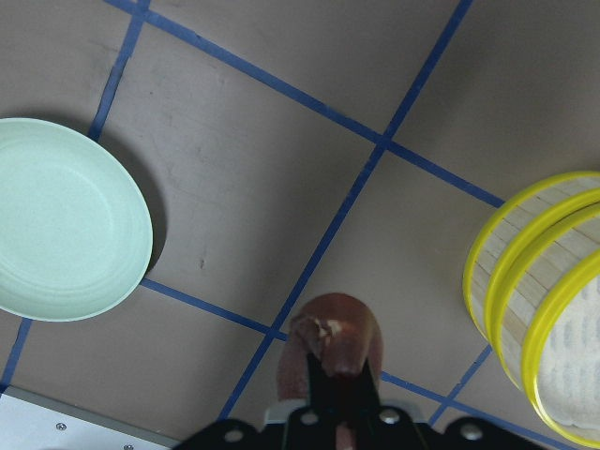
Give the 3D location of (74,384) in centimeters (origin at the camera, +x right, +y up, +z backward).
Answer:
(-26.4, -18.5, -49.7)

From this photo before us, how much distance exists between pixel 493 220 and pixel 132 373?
1.415ft

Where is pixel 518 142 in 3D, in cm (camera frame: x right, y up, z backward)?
(21.0, 8.1, -42.4)

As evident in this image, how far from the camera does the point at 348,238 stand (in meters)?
0.451

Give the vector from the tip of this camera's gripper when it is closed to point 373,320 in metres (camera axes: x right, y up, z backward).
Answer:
(0.014, 0.023, -0.001)

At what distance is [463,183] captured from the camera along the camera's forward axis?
436mm

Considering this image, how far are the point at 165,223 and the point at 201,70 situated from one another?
0.152 m

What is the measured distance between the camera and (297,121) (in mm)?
404

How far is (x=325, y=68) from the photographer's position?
389 millimetres

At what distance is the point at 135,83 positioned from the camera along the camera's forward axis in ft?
1.261

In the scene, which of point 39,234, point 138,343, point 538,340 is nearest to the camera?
point 538,340

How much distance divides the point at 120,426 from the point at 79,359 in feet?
0.328

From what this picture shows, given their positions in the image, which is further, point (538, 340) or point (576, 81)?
point (576, 81)

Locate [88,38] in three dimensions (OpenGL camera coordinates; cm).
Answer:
(-18.4, 15.8, -36.9)

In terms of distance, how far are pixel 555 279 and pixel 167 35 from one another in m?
0.382

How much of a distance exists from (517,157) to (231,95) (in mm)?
285

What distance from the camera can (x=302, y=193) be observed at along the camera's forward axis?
1.410ft

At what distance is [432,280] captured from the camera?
47.5cm

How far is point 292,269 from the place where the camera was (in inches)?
18.09

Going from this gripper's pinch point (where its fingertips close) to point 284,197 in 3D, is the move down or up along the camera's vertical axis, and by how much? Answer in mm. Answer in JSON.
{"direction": "up", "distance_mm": 85}

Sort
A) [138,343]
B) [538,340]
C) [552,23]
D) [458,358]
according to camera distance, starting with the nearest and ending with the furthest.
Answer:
1. [538,340]
2. [552,23]
3. [138,343]
4. [458,358]

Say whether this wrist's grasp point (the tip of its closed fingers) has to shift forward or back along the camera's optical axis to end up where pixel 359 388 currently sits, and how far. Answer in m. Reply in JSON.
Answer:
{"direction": "back", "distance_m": 0.028}

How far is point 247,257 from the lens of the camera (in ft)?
1.481

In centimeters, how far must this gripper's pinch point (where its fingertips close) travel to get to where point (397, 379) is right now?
39.5

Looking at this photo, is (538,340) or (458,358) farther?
(458,358)

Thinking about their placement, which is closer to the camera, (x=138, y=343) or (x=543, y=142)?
(x=543, y=142)

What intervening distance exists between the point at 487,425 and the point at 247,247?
0.356 meters
